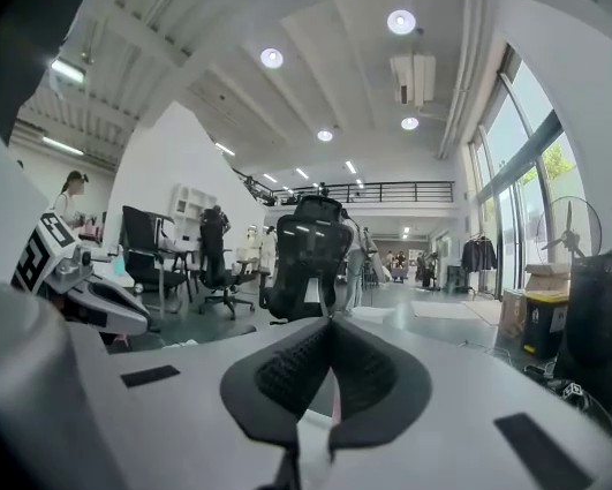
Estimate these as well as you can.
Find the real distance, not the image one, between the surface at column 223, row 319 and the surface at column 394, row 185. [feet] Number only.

21.9

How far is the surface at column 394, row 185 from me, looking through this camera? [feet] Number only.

19.3

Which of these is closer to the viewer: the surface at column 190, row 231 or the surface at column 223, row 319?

surface at column 223, row 319

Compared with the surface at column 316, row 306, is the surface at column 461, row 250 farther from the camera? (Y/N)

Y

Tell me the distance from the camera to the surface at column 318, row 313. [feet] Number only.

3.8

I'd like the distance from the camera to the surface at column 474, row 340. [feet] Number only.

4.2

